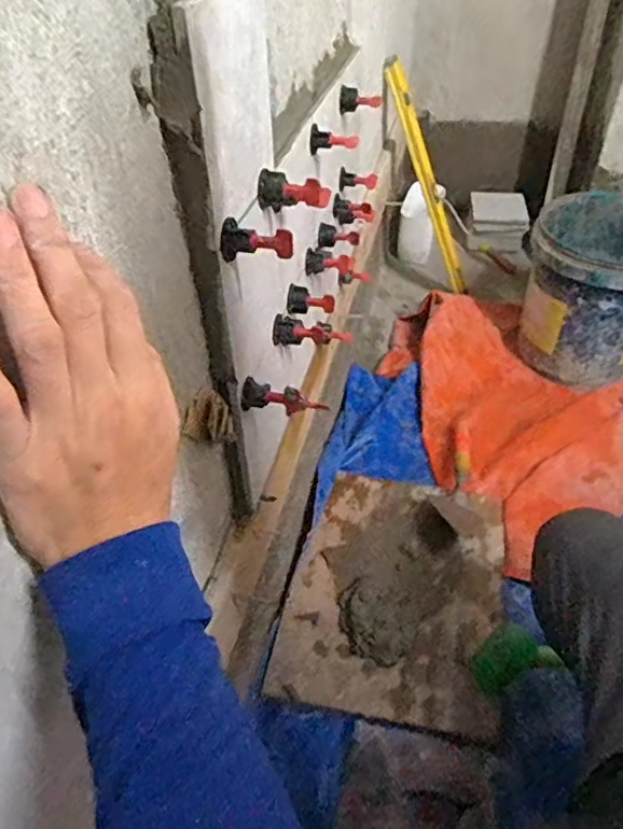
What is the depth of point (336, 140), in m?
0.648
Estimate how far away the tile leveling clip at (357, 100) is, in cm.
76.7
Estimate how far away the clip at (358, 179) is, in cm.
83.4
